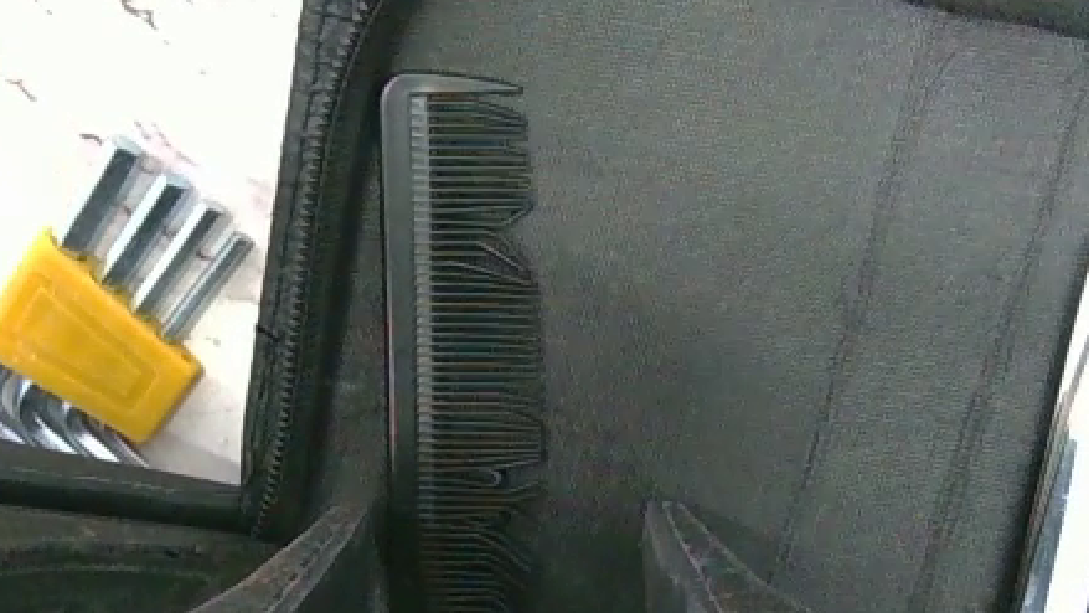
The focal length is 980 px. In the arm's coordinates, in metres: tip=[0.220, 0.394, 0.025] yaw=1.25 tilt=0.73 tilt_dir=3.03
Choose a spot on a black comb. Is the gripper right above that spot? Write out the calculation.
Black comb: at (457, 170)
Spot straight below the gripper: (509, 522)
Error right in the image ≈ -0.006 m
Error up in the image ≈ 0.054 m
Image right, in the arm's axes = (cos(yaw), sin(yaw)) = (cos(1.25), sin(1.25)) = (0.315, 0.949)
Image up, in the arm's axes = (-sin(yaw), cos(yaw)) = (-0.949, 0.315)
Move = error right × image right + error up × image up = -0.006 × (0.315, 0.949) + 0.054 × (-0.949, 0.315) = (-0.053, 0.011) m
Target = tip + move = (0.220, 0.394) + (-0.053, 0.011) = (0.167, 0.405) m
Distance to move = √((-0.053)² + 0.011²) = 0.054 m
Lined up (within 0.02 m)? 0.054 ≥ 0.02, so no
